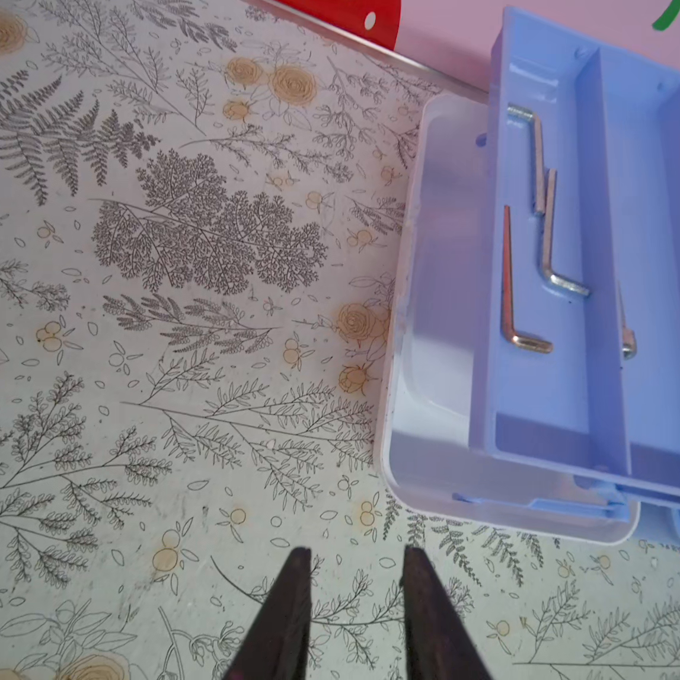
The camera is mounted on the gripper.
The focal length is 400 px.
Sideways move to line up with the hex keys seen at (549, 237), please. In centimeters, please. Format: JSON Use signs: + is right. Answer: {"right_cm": 9.7}
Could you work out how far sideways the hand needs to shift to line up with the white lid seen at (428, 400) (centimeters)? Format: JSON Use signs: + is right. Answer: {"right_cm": 5.1}
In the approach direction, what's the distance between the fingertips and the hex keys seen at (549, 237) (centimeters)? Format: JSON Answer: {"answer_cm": 13.6}
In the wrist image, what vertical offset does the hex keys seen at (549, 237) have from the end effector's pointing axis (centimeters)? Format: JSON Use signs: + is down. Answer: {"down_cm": -4.2}
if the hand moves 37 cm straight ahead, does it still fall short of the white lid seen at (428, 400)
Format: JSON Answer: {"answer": false}
